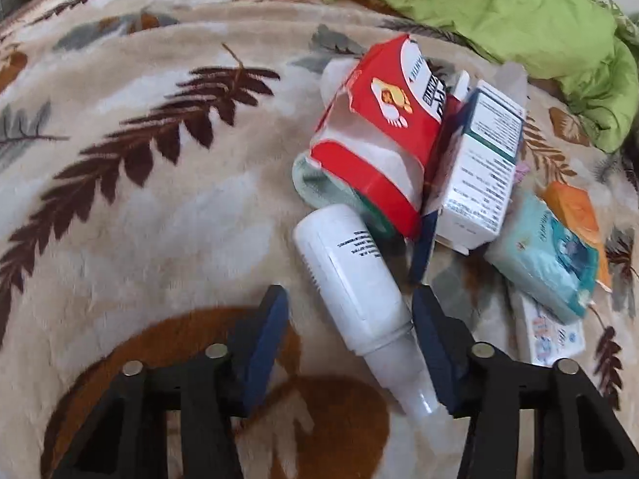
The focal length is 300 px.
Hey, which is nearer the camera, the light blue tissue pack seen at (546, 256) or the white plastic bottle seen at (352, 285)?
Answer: the white plastic bottle
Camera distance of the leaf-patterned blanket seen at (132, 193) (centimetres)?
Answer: approximately 11.6 centimetres
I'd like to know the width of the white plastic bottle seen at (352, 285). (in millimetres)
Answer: approximately 29 millimetres
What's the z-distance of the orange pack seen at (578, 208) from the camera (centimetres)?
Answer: approximately 20.2 centimetres
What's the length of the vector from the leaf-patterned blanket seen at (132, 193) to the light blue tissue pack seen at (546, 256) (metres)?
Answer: approximately 0.213 metres
